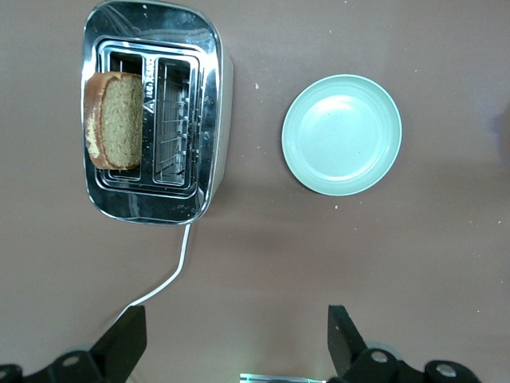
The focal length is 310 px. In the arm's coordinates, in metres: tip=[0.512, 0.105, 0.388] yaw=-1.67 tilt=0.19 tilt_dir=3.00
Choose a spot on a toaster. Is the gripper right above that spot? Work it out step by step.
Toaster: pixel (203, 120)
Where the gripper would land: (253, 168)
Error right in the picture ≈ -0.049 m
Error up in the picture ≈ 0.091 m
Picture right, in the arm's axes = (cos(yaw), sin(yaw)) = (cos(-1.67), sin(-1.67)) = (-0.099, -0.995)
Picture up, in the arm's axes = (-sin(yaw), cos(yaw)) = (0.995, -0.099)
Move = error right × picture right + error up × picture up = -0.049 × (-0.099, -0.995) + 0.091 × (0.995, -0.099) = (0.095, 0.040) m
Goal = tip + move = (0.512, 0.105) + (0.095, 0.040) = (0.607, 0.145) m
Length of the move = √(0.095² + 0.040²) = 0.103 m
Lined up (within 0.02 m)? 0.103 ≥ 0.02, so no
